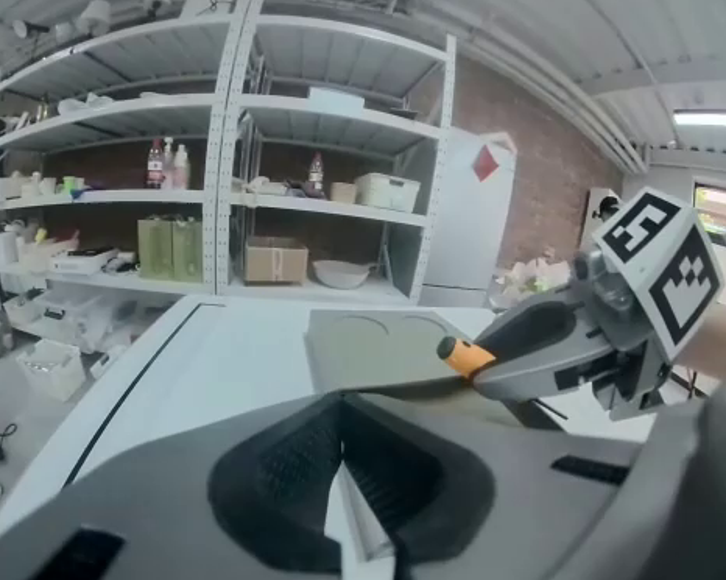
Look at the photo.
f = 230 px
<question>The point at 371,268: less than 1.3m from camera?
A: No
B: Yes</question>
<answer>A</answer>
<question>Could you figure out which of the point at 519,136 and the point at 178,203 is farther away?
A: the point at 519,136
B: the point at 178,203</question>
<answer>A</answer>
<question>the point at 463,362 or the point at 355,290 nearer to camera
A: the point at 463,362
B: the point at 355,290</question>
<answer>A</answer>
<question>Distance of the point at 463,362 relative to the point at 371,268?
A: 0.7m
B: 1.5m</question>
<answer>B</answer>
